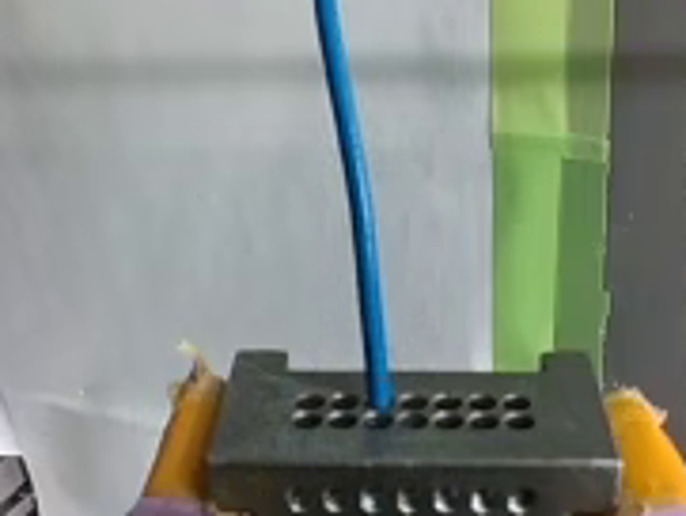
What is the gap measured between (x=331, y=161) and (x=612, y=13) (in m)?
0.121

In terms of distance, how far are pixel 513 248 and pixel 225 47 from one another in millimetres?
129

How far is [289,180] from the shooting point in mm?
438

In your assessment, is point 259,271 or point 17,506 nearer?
point 259,271

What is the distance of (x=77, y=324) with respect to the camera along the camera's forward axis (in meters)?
0.532

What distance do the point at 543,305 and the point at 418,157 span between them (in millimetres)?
69

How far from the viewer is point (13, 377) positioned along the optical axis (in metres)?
0.571

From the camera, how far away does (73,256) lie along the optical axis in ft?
1.678

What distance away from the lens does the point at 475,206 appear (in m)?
0.400

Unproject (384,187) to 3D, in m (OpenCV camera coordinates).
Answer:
(0.015, -0.026, 0.416)

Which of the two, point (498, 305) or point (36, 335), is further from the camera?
point (36, 335)

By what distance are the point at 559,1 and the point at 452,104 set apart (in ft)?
0.171

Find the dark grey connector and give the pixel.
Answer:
[407,438]

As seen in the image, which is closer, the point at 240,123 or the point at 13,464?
the point at 240,123

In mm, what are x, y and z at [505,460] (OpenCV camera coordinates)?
(17, 21, 116)

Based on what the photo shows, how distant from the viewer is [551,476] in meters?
0.116

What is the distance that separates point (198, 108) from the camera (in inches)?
17.36

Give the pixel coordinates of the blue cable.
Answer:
[343,92]

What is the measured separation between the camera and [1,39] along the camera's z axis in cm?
46.5
